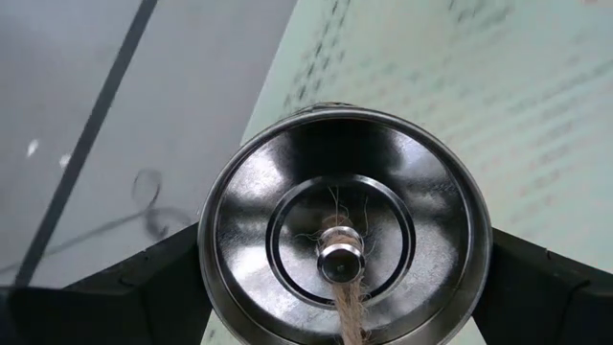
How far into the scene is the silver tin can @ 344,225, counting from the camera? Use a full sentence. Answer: The silver tin can @ 344,225 has a depth from the camera of 0.087m.
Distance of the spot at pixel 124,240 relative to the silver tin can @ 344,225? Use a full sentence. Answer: Measured in 3D, the distance from the silver tin can @ 344,225 to the spot at pixel 124,240 is 1.313m.
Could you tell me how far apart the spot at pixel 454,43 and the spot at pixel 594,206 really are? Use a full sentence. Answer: The 3D distance between the spot at pixel 454,43 and the spot at pixel 594,206 comes to 0.221m.
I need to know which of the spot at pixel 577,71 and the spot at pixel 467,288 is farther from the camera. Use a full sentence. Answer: Ranking the spot at pixel 577,71 and the spot at pixel 467,288 by depth, the farther comes out as the spot at pixel 577,71.
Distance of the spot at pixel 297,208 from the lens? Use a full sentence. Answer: From the viewpoint of this photo, the spot at pixel 297,208 is 0.087m away.
